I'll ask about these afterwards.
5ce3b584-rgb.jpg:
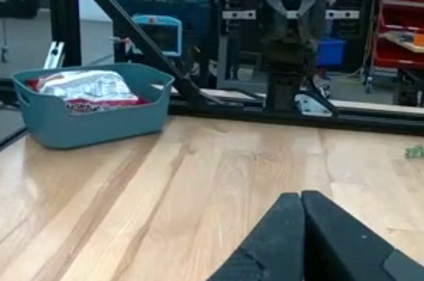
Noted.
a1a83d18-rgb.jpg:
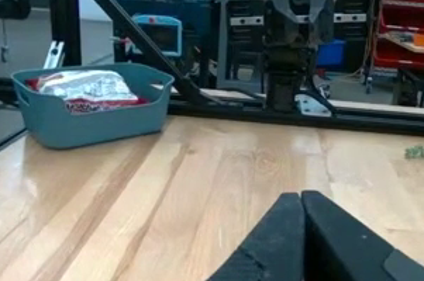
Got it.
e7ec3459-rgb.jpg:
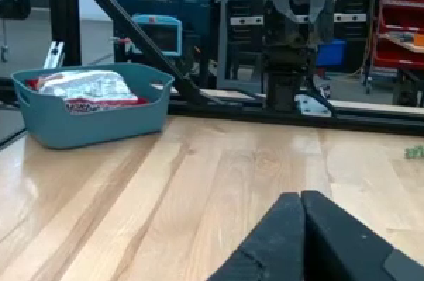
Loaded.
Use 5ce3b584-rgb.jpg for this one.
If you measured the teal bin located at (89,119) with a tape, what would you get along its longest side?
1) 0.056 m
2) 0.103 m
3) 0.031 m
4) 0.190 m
4
